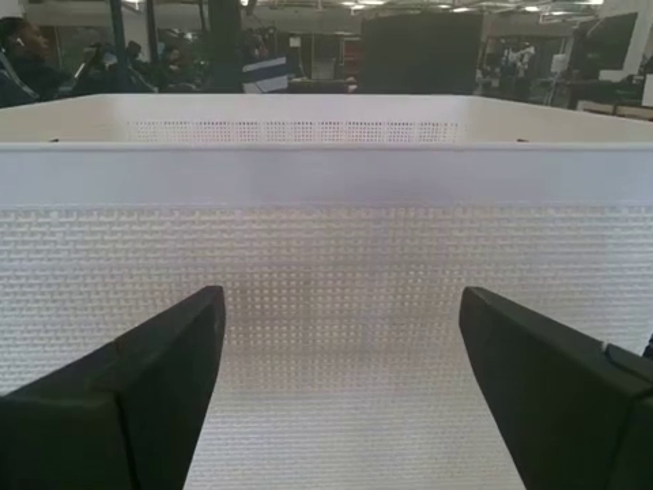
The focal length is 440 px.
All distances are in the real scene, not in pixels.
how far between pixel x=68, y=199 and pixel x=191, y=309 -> 7.0 cm
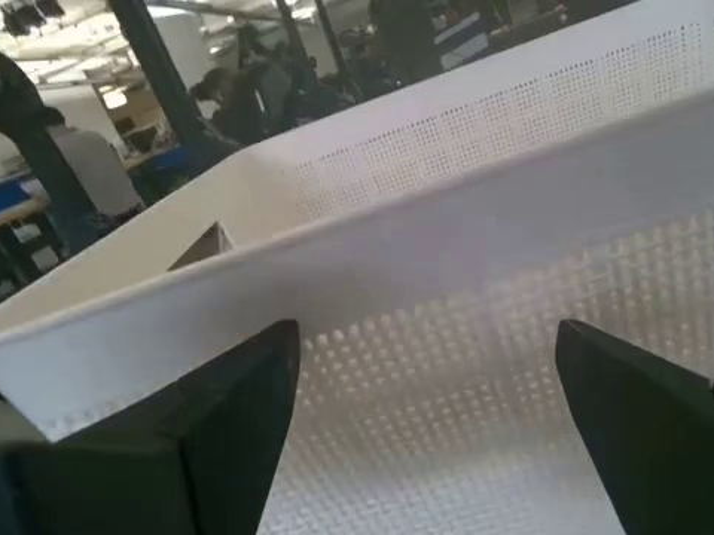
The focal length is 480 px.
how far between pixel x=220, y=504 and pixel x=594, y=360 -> 6.9 cm
